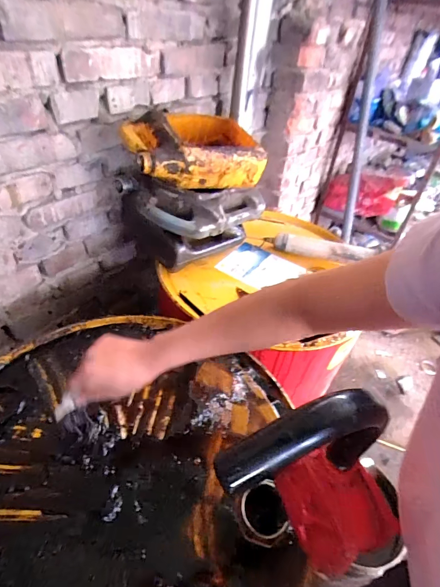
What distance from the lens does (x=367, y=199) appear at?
177.2 centimetres

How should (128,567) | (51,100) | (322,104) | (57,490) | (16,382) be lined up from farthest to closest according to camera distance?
(322,104) > (51,100) > (16,382) > (57,490) > (128,567)

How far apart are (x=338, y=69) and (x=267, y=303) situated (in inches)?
47.83

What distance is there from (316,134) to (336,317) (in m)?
1.173

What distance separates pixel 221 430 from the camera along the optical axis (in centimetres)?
54.2

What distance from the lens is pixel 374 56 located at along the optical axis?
1751 millimetres

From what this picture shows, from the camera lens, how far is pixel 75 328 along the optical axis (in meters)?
0.644

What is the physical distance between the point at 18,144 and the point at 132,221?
1.100ft

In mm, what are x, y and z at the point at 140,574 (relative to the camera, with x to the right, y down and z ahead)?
(-94, 337, 389)

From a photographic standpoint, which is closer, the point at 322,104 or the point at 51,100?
the point at 51,100

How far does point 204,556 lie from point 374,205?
1799mm

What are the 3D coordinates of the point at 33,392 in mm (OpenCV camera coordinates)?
(-305, 163, 548)

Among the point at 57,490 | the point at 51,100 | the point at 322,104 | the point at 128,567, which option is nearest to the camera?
the point at 128,567

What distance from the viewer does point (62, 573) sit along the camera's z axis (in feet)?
1.243

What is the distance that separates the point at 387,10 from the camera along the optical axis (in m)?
1.548

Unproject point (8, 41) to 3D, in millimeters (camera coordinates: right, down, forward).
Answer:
(-335, -398, 545)

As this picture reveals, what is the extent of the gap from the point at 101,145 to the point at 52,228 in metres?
0.214

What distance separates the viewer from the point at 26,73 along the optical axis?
0.582m

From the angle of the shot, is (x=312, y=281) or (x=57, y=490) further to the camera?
(x=57, y=490)

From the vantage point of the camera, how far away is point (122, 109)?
751 millimetres

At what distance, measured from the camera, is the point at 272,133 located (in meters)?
1.155

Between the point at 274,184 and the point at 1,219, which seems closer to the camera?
the point at 1,219

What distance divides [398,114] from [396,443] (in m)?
1.583
